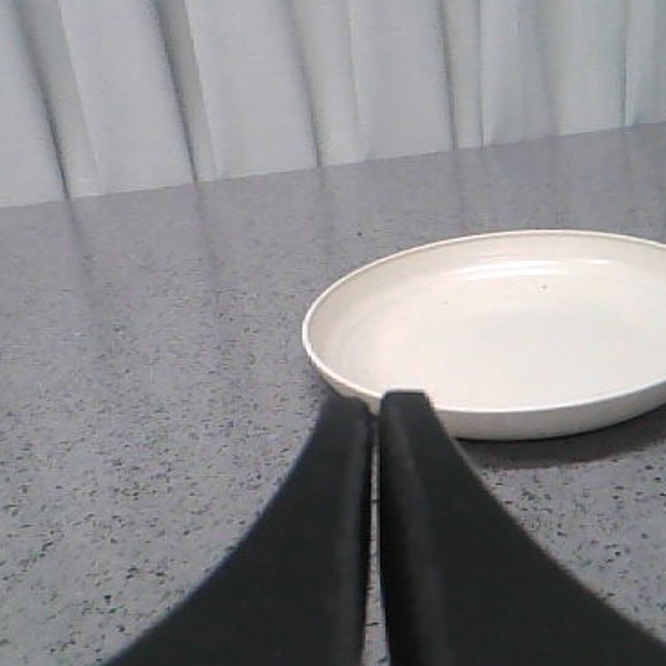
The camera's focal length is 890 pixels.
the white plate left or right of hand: right
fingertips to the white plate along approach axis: 284 mm
